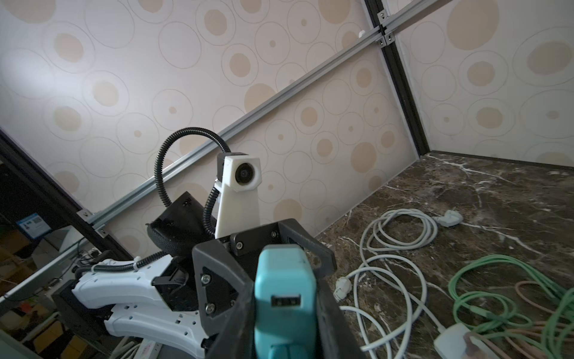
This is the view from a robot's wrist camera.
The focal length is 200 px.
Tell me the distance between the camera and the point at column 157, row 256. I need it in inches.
The point at column 157, row 256 sits 13.2 inches from the camera.

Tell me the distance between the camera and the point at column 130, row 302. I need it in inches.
The point at column 130, row 302 sits 12.4 inches from the camera.

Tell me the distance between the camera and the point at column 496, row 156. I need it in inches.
The point at column 496, row 156 sits 21.9 inches from the camera.

